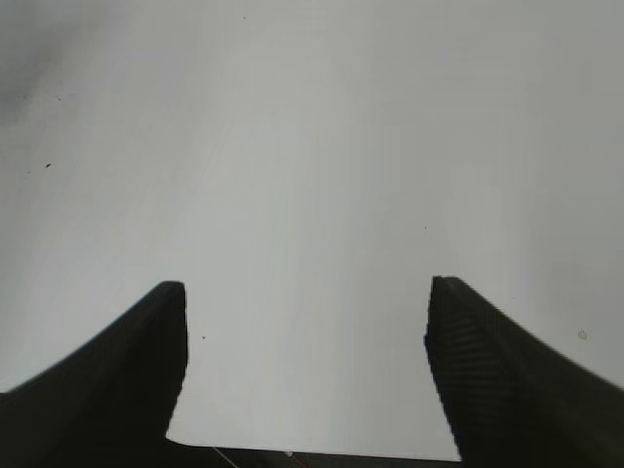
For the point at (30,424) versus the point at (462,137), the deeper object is the point at (462,137).
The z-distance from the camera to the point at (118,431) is 0.081 m.
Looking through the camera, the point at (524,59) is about 0.388 m away.
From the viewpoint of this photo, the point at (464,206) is 0.352 m away.
